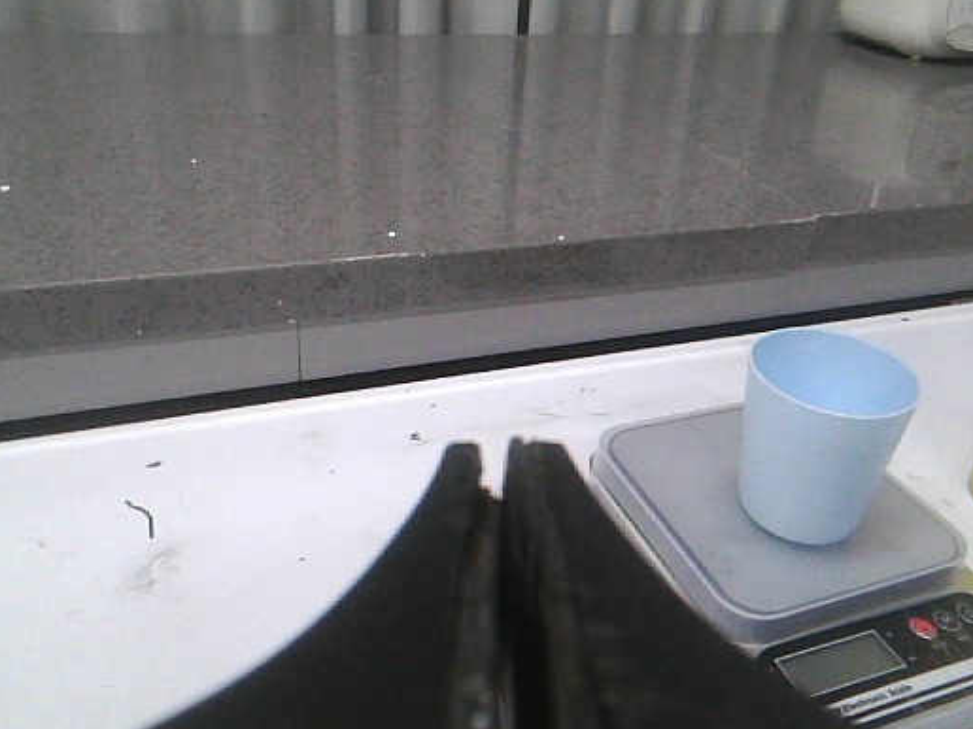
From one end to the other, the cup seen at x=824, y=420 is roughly 10 cm.
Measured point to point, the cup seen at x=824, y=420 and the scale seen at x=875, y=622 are 10 cm apart.
